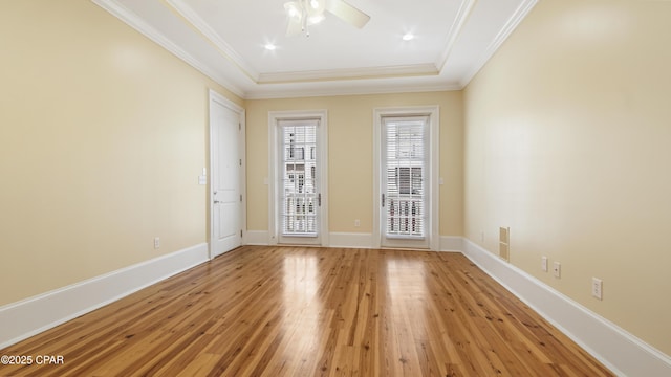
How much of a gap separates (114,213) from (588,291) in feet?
12.8

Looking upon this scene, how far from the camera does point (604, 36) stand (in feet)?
5.73

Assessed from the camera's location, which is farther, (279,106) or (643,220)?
(279,106)

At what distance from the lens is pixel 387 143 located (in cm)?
500

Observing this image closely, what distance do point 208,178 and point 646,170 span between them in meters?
4.41

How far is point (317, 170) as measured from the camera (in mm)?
5156

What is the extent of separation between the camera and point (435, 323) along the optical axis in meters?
2.21

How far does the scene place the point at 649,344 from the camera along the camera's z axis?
147cm

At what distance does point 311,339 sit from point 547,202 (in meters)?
2.16

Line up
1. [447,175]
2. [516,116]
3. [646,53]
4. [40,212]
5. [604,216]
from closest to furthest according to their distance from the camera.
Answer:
[646,53], [604,216], [40,212], [516,116], [447,175]

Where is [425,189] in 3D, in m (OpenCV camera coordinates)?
(1.57, 0.01, 4.93)

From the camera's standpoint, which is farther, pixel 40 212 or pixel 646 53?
pixel 40 212

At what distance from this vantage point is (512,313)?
7.83 feet

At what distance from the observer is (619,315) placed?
5.40 ft

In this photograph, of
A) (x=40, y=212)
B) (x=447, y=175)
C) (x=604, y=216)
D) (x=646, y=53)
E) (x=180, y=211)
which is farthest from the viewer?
(x=447, y=175)

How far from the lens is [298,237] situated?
5191 mm

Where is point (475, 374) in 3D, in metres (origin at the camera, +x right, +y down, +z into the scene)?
(0.79, 1.05, 1.60)

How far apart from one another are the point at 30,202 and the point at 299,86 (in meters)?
3.69

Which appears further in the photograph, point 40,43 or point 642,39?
point 40,43

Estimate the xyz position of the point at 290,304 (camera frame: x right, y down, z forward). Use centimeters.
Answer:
(-41, 106, 257)

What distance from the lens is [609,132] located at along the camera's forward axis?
1.70 meters

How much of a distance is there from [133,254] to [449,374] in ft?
9.95

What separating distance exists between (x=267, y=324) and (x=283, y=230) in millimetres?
3125
